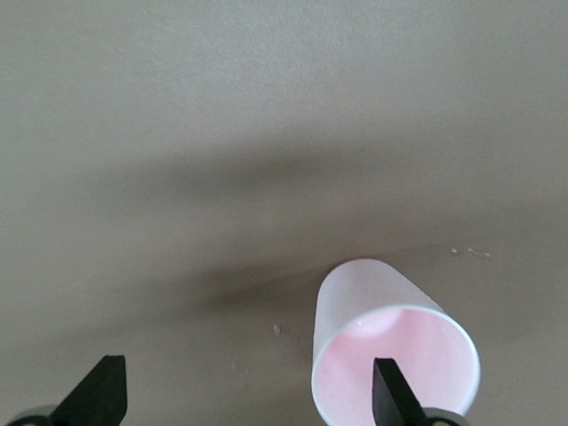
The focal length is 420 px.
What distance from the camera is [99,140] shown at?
9.37 inches

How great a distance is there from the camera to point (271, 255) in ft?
0.858

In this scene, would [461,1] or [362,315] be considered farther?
[461,1]

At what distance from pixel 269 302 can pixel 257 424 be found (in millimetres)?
95

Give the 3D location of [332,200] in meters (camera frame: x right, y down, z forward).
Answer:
(0.029, -0.008, 0.253)

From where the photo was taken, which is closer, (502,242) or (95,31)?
(95,31)

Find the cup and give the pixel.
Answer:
(350, 380)

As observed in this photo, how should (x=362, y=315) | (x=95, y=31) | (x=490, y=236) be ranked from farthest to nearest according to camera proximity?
(x=490, y=236) → (x=95, y=31) → (x=362, y=315)

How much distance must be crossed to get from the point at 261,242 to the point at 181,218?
0.166ft

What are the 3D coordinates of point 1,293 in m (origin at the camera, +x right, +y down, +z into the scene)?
(-0.179, 0.051, 0.261)

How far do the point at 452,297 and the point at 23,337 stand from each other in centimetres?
28.2

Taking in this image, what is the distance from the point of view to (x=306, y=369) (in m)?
0.284

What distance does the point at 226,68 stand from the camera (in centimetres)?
23.1

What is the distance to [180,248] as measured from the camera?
10.15 inches

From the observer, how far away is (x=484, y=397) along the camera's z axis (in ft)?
0.970

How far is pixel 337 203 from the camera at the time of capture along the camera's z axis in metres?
0.254

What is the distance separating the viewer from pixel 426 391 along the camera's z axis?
224 millimetres

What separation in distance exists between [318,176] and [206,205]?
0.069m
